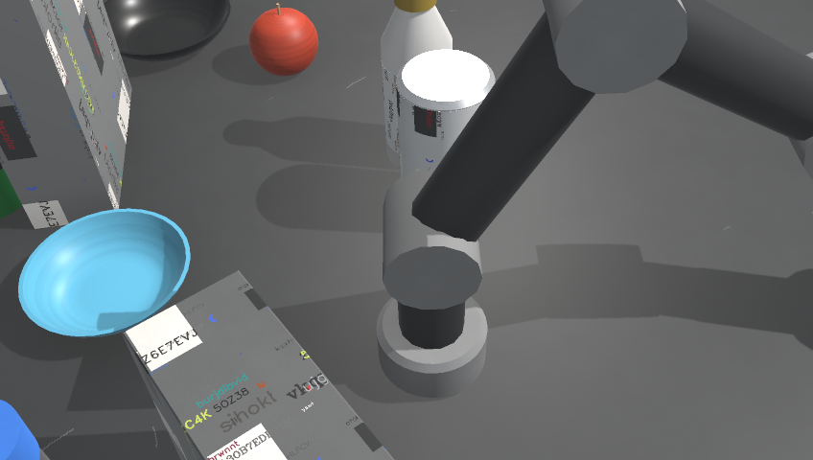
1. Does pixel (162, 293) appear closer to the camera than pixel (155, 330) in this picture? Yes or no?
No
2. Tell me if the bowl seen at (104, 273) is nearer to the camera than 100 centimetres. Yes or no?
Yes
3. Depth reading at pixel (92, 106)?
Depth: 60.6 centimetres.
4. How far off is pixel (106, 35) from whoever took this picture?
Approximately 68.1 centimetres.
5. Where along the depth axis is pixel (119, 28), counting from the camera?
About 79.8 centimetres from the camera.
